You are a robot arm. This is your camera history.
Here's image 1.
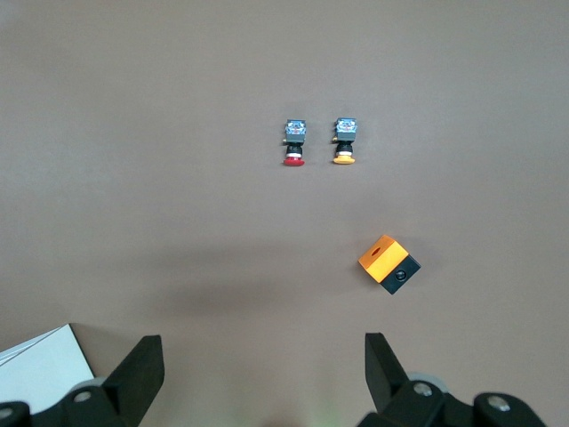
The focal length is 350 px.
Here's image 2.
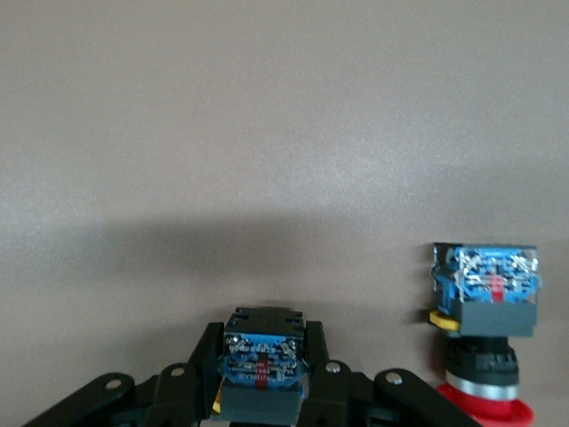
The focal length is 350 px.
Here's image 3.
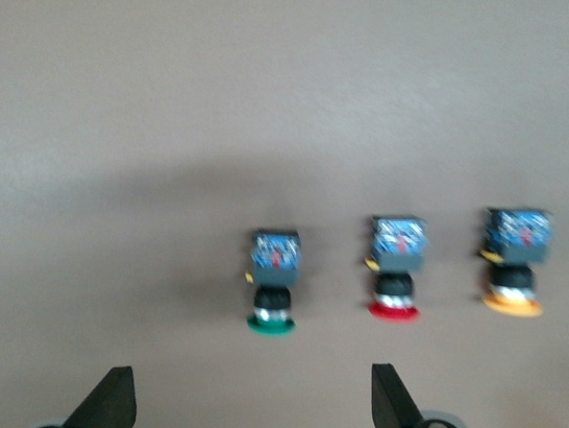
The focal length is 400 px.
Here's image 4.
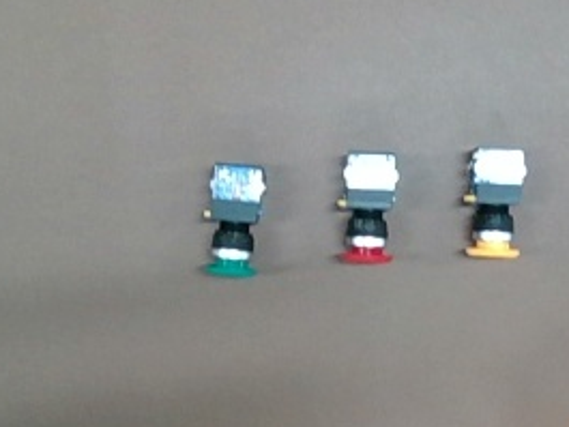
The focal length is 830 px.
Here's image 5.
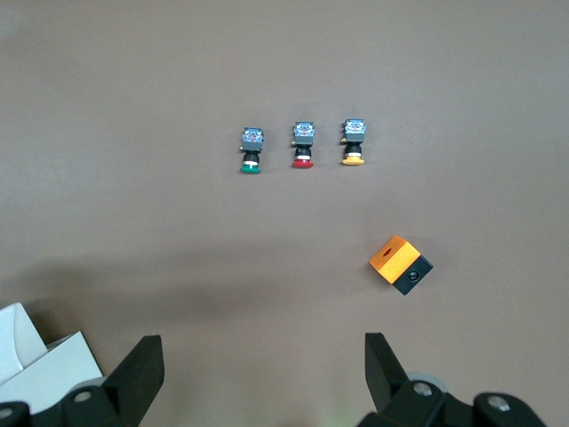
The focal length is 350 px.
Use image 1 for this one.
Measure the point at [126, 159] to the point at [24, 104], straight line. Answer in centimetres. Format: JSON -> {"value_cm": 21.6}
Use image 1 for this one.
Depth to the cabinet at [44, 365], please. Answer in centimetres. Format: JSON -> {"value_cm": 58.7}
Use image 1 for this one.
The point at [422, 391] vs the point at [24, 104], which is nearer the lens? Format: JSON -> {"value": "point at [422, 391]"}
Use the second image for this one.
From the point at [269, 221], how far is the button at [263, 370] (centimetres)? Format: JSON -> {"value_cm": 6.9}
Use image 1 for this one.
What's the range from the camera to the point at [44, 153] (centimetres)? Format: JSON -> {"value_cm": 65.2}
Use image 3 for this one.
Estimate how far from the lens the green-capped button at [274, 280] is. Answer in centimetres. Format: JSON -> {"value_cm": 30.2}
